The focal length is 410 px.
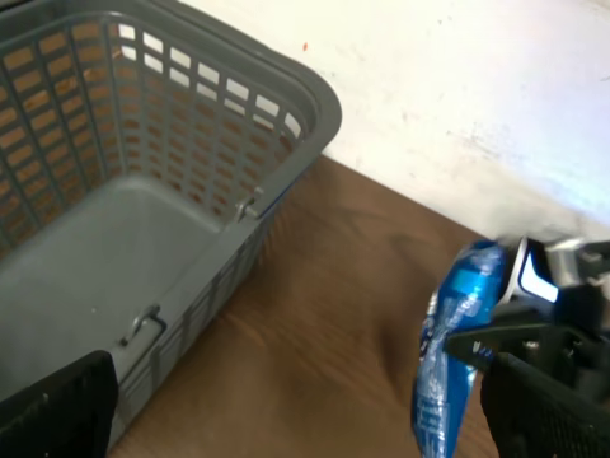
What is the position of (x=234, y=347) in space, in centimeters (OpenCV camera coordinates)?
(-8.5, 14.3, 49.4)

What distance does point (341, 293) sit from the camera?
0.57m

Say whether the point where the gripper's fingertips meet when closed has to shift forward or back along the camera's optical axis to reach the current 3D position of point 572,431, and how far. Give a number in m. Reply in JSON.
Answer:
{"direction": "back", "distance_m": 0.028}

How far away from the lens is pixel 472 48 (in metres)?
0.51

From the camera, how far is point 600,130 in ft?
1.69

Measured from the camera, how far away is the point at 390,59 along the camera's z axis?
56.8cm

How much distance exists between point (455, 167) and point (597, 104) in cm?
19.2

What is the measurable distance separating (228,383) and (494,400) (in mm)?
422

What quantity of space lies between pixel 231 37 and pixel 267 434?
0.41 meters

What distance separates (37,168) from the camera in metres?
0.45

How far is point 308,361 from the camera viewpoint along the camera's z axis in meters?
0.51

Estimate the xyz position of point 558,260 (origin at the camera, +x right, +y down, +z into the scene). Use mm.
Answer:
(188, 23, 307)

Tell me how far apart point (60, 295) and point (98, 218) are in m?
0.11

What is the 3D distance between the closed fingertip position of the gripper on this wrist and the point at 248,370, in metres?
0.41

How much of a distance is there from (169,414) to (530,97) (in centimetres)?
57.0

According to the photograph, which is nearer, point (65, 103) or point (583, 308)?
point (583, 308)

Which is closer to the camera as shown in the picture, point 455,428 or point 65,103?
point 455,428

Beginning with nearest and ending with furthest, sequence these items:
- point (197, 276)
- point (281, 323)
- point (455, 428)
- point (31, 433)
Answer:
point (31, 433)
point (197, 276)
point (455, 428)
point (281, 323)

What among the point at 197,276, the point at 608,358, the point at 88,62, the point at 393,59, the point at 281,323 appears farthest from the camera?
the point at 393,59

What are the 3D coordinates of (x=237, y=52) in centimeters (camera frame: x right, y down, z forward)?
(-6.4, -16.5, 38.4)

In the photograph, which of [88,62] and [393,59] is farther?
[393,59]

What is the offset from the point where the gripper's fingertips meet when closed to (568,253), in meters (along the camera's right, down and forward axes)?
(0.195, -0.016, 0.208)

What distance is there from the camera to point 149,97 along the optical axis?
1.563 ft

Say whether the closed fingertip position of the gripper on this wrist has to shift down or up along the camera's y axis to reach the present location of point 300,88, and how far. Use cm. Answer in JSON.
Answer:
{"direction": "up", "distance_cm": 16.0}

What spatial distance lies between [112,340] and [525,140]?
57.8 cm

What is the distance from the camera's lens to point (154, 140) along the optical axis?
52.2 centimetres

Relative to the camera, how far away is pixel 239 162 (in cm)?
46.8
